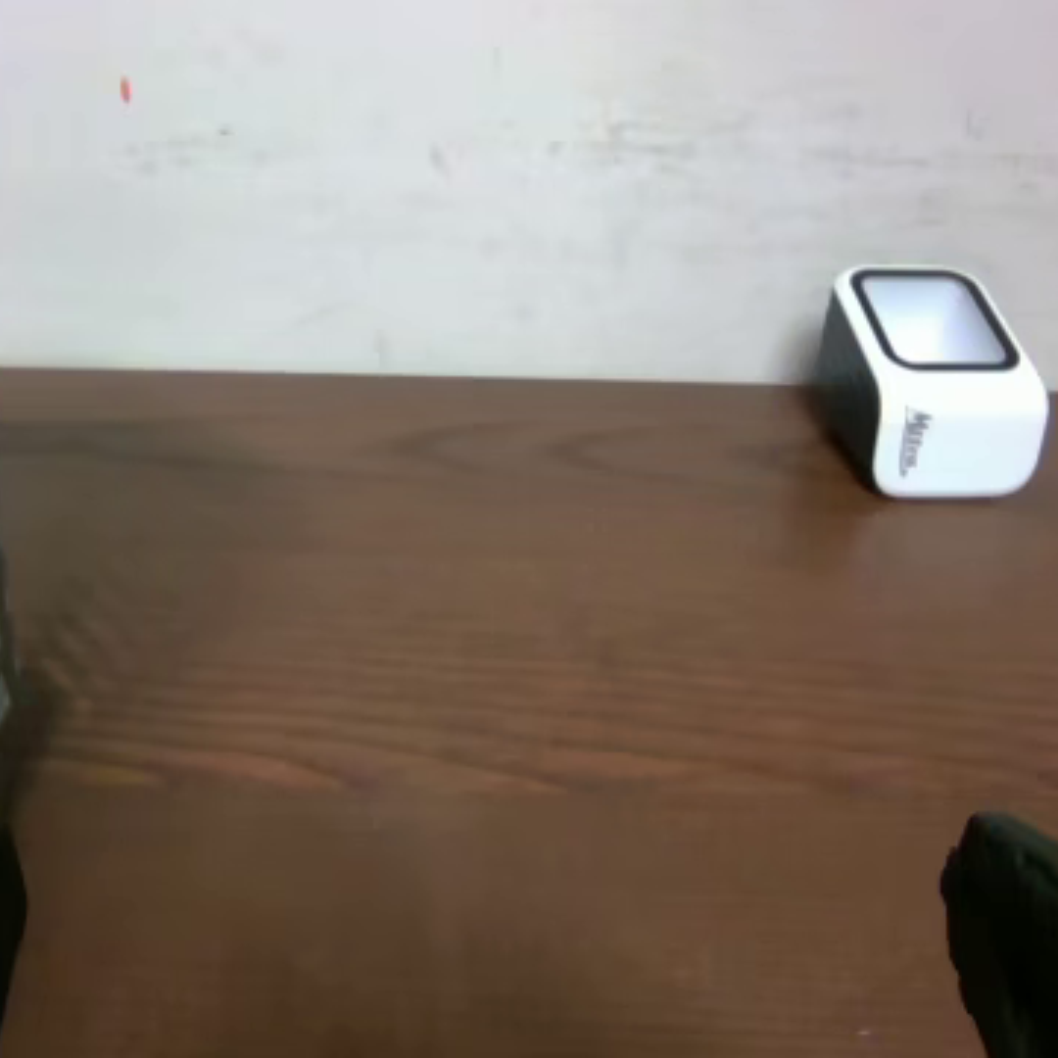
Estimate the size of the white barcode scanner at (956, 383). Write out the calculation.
Physical size ≈ 12.2 cm
Edge pixels: (815, 375), (1043, 389)
Size in pixels = √((1043 − 815)² + (389 − 375)²) = 228 px
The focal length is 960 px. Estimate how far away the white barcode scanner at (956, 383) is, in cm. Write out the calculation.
Depth = focal length × physical size ÷ size in pixels = 960 × 12.2 ÷ 228 = 51.4 cm
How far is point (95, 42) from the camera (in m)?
0.52
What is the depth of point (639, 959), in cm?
27.1
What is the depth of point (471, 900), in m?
0.29
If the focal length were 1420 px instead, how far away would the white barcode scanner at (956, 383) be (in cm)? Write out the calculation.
Depth = focal length × physical size ÷ size in pixels = 1420 × 12.2 ÷ 228 = 76.0 cm
